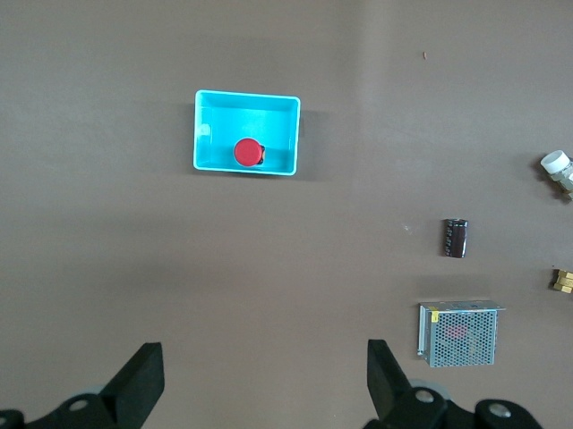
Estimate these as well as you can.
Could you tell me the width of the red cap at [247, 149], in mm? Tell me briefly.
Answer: The real width of the red cap at [247, 149] is roughly 38mm.
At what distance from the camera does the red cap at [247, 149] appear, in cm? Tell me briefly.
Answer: Along the camera's viewing axis, the red cap at [247, 149] is 47.5cm out.
